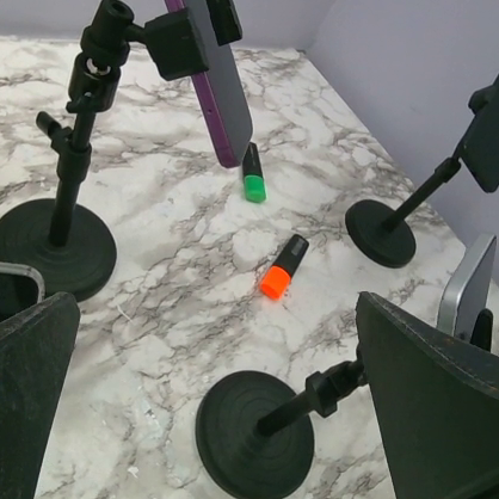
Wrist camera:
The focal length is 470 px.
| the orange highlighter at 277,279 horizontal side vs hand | Right |
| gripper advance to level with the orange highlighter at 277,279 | 22.2 cm |
